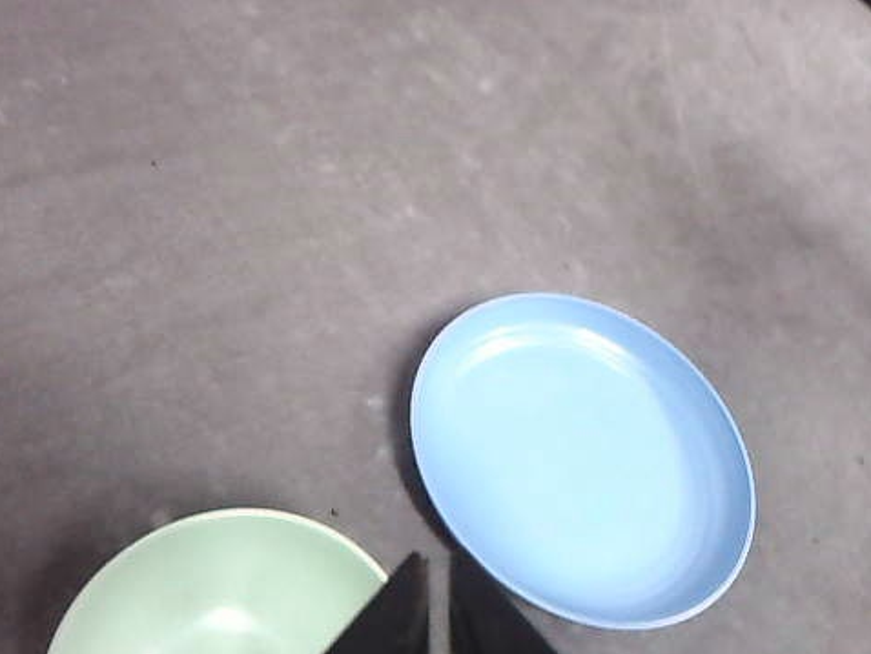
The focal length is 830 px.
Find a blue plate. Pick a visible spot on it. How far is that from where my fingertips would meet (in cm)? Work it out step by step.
Where the fingertips would meet: at (446, 577), depth ≈ 12.3 cm
Blue plate: at (582, 454), depth ≈ 46.1 cm
Ahead = object depth − fingertip depth = 46.1 − 12.3 = 33.8 cm
Right of the fingertips ≈ 7.8 cm
Down from the fingertips ≈ 1.3 cm
Straight-line distance = √(ahead² + right² + down²) = √(33.8² + 7.8² + 1.3²) = 34.7 cm
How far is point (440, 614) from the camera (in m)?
0.394
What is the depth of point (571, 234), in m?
0.571
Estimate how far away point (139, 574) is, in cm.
32.4
